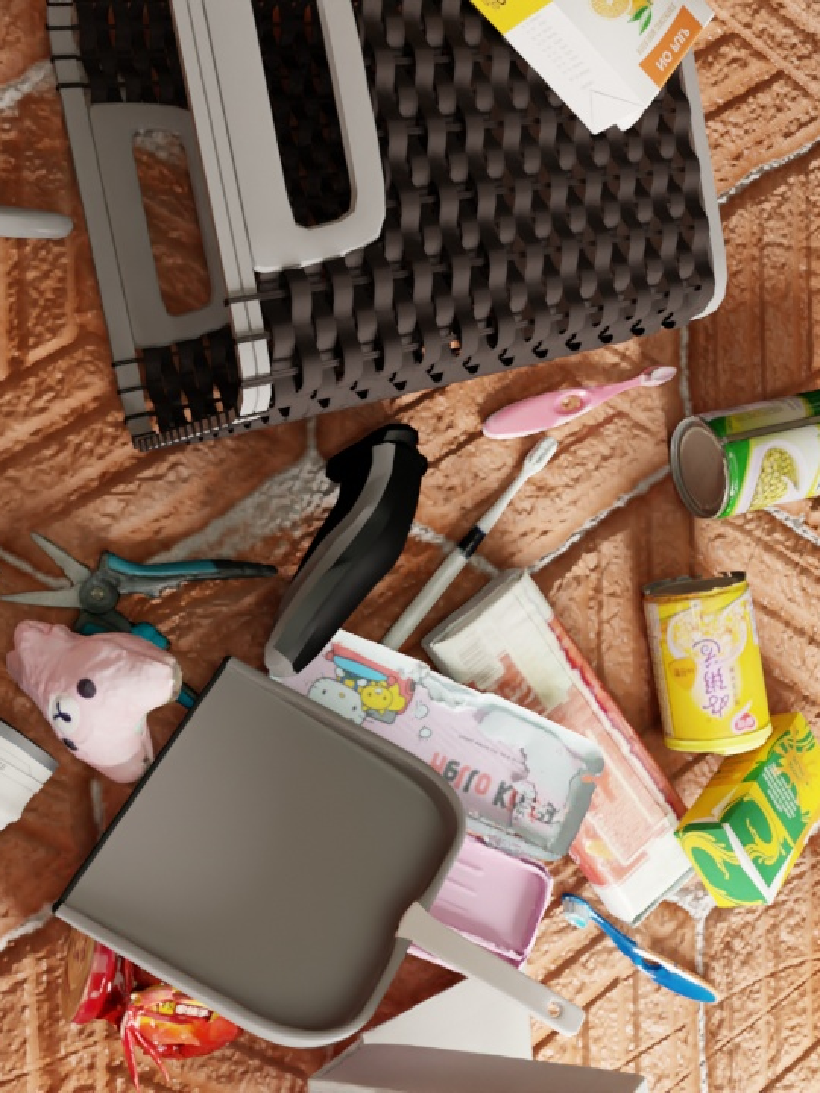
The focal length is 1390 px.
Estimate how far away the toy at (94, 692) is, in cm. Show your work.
Edge pixels: (14, 629), (178, 696)
True span ≈ 9.3 cm
Apparent span = sqrt((178 - 14)^2 + (696 - 629)^2) = 177 px
Depth = focal length * true span / apparent span = 1390 * 9.3 / 177 = 73.0 cm
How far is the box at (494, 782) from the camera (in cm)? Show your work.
Edge pixels: (279, 679), (584, 817)
True span ≈ 19.0 cm
Apparent span = sqrt((584 - 279)^2 + (817 - 679)^2) = 335 px
Depth = focal length * true span / apparent span = 1390 * 19.0 / 335 = 78.8 cm
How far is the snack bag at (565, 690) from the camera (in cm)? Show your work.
Edge pixels: (467, 599), (673, 891)
True span ≈ 21.8 cm
Apparent span = sqrt((673 - 467)^2 + (891 - 599)^2) = 357 px
Depth = focal length * true span / apparent span = 1390 * 21.8 / 357 = 84.9 cm
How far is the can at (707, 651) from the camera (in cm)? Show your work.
Edge pixels: (694, 578), (721, 755)
True span ≈ 11.1 cm
Apparent span = sqrt((721 - 694)^2 + (755 - 578)^2) = 179 px
Depth = focal length * true span / apparent span = 1390 * 11.1 / 179 = 86.2 cm
